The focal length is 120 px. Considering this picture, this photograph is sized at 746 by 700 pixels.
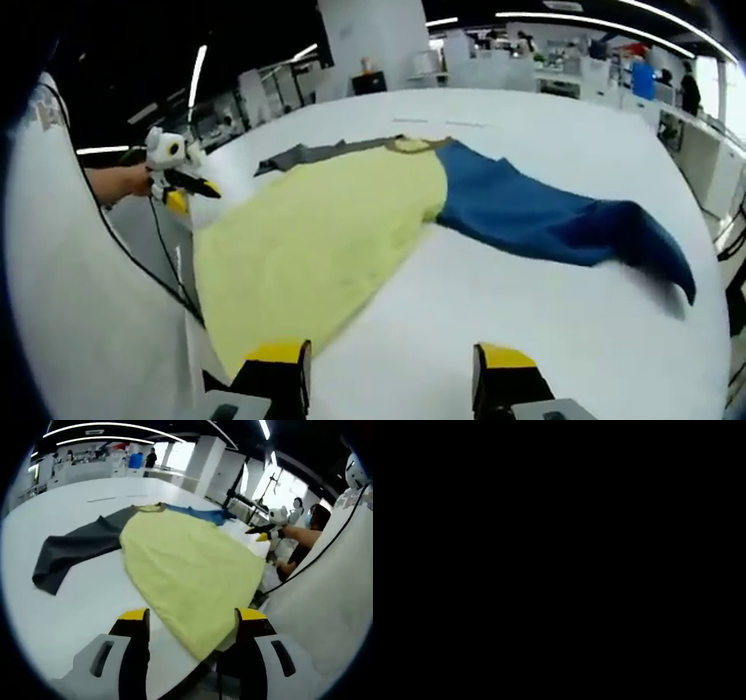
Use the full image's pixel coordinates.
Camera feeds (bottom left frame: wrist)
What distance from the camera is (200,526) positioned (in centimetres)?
40.9

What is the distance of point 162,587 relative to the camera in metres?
0.19

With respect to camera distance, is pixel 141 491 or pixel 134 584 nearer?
pixel 134 584

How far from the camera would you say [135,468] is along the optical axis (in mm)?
1921

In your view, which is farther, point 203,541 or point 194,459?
point 194,459

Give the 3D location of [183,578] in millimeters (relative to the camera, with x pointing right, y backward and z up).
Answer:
(-14, -214, -37)

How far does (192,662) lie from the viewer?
0.11 meters

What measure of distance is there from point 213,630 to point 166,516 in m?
0.34

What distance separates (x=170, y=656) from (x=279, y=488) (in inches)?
183.78

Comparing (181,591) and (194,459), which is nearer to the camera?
(181,591)

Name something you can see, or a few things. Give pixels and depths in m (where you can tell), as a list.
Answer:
- broad white table [69, 600]
- blue container [135, 460]: 1.800 m

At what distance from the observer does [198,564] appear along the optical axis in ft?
0.84

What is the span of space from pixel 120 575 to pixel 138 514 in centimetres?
23.1

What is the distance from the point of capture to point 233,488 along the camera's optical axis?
826 mm

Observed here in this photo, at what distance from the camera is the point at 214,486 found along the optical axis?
4359 mm

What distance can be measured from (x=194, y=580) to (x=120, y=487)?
2.200 ft

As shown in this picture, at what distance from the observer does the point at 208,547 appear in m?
0.32

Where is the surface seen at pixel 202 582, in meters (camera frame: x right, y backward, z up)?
(0.020, -0.222, -0.046)
